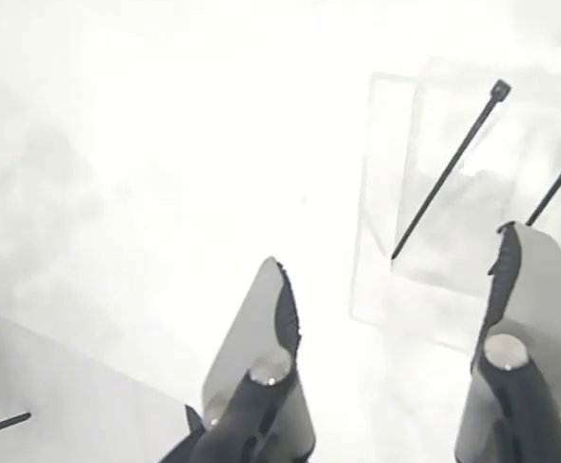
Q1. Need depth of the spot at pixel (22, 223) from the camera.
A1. 35.0 cm

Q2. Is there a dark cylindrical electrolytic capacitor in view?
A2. No

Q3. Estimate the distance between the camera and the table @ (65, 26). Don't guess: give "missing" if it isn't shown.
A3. 26.1 cm

